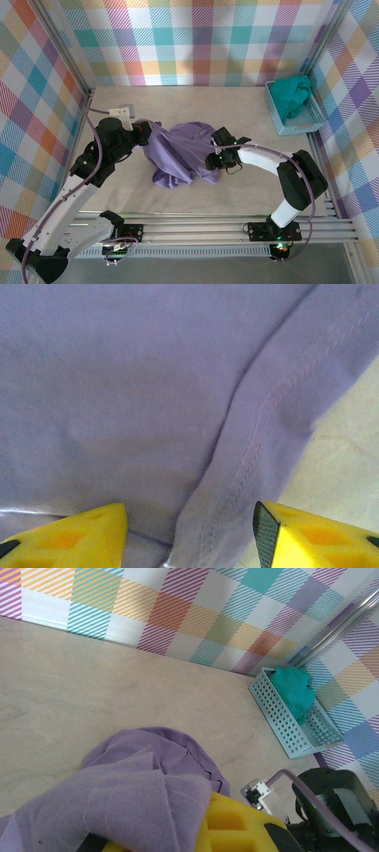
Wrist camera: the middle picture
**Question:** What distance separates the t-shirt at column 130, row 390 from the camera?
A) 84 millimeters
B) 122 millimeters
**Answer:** A)

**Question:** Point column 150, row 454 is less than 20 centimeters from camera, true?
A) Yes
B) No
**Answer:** A)

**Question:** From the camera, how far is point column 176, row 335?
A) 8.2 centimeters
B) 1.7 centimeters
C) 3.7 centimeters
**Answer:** A)

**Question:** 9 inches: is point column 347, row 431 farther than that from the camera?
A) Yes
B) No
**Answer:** B)

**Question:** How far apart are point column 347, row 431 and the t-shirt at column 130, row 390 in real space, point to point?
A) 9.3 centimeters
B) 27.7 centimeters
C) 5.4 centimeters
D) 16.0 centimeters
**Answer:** A)

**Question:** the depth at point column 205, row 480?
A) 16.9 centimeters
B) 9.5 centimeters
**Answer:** B)

